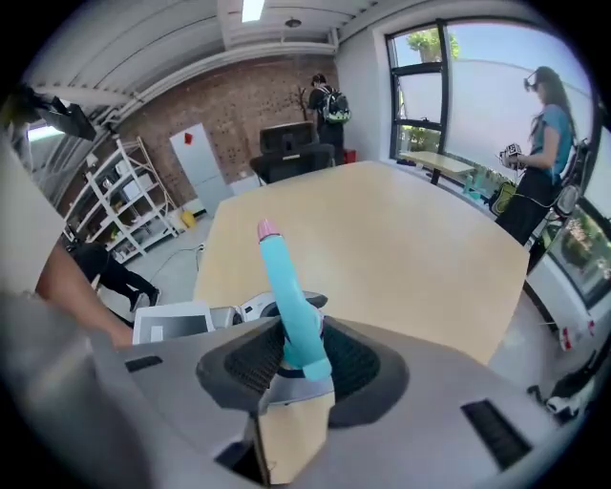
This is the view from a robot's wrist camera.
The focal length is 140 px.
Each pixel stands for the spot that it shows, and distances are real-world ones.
> Distance of the spot at 430,176 relative to the spot at 209,206?
Approximately 347 centimeters
> Distance of the spot at 348,183 relative to the spot at 251,133?
Approximately 268 centimeters
> Distance of the spot at 187,291 relative to the spot at 195,223?
Approximately 171 centimeters
> Guess how far the spot at 297,126 is from the lens.
Approximately 60 centimeters
> Depth-wise, the spot at 251,133 or the spot at 348,183: which comes first?
The spot at 348,183
> What distance separates the spot at 430,176 from the camera?
Approximately 147 centimeters
> By what amount is the spot at 195,223 deeper than the spot at 187,291?
Approximately 112 centimeters
